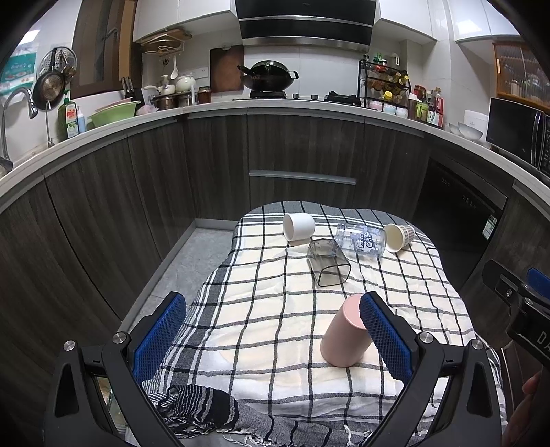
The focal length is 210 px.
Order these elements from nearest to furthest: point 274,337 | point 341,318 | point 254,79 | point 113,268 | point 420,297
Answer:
point 341,318 → point 274,337 → point 420,297 → point 113,268 → point 254,79

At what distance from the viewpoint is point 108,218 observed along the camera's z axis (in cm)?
60.9

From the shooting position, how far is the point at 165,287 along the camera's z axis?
1.002 m

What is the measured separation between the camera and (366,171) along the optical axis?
40.57 inches

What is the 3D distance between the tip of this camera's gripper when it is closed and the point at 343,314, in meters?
0.152

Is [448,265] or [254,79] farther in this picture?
[254,79]

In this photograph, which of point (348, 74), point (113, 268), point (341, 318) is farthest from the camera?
point (348, 74)

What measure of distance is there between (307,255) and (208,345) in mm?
281

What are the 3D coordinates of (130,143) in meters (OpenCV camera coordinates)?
(-0.576, -0.365, 0.660)

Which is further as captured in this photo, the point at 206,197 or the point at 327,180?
the point at 206,197

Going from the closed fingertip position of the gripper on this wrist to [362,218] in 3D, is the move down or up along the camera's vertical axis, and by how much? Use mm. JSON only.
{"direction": "up", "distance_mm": 85}

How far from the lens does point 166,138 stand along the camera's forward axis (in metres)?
0.904

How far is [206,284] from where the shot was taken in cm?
41.3

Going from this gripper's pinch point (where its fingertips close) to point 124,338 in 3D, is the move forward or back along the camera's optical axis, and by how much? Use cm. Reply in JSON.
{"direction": "back", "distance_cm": 6.7}

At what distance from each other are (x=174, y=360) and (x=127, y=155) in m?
0.773

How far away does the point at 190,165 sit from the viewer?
1.164 m

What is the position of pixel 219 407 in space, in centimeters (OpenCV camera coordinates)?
(-7.0, 23.1, 20.4)

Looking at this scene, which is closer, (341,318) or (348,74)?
(341,318)

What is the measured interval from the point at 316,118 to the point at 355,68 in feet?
2.512

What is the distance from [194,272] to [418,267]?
3.453ft

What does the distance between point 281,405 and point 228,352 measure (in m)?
0.118

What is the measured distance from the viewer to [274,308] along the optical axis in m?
0.369

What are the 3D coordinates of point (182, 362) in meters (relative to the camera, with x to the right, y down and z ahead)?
(-0.141, 0.203, 0.266)

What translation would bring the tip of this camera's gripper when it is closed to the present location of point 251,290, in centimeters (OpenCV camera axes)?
(-4.1, 7.6, 27.4)

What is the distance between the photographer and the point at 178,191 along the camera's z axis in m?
1.125

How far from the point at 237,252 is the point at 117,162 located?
60.8cm

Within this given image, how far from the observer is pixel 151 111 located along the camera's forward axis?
1.077 metres
